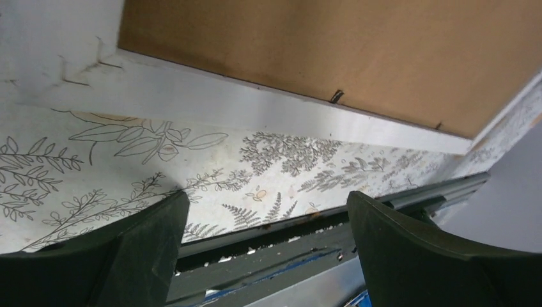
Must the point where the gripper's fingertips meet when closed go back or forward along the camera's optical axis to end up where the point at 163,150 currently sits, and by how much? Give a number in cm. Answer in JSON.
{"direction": "back", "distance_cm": 2.6}

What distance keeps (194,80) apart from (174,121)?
0.022m

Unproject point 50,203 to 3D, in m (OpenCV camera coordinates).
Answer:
(-0.091, 0.019, 0.111)

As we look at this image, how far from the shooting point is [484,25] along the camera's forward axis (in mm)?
163

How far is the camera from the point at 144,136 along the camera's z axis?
0.373 feet

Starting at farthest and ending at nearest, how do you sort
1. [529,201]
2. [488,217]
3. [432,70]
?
[488,217]
[529,201]
[432,70]

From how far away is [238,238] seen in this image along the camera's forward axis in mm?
216

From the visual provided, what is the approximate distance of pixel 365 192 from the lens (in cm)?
28.3

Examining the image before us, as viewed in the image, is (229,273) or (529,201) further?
(529,201)

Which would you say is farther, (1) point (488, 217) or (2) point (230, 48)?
(1) point (488, 217)

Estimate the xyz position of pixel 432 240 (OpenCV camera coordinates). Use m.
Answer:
(0.045, 0.023, 0.076)

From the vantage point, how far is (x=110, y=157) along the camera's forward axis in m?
0.113

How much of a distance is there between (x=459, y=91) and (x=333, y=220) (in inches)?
6.58

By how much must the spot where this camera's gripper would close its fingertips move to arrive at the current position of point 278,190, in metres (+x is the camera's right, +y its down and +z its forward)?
(0.006, 0.006, 0.046)

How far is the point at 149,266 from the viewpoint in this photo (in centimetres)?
9.9

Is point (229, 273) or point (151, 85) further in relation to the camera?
point (229, 273)

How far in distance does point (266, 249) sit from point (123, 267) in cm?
18.2

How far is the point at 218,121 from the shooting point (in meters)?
0.122

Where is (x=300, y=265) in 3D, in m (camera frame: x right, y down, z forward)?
(0.033, 0.130, 0.326)

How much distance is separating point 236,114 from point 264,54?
29 mm

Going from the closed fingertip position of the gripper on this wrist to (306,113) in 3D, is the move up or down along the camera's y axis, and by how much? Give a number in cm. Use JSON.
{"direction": "up", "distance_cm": 4.0}

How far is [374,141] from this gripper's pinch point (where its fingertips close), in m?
0.075

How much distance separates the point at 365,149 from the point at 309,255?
0.160m

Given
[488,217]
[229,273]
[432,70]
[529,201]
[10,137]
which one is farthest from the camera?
[488,217]

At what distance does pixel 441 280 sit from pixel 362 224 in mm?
54

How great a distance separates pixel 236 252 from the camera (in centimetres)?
22.8

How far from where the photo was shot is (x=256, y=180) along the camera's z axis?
17.4cm
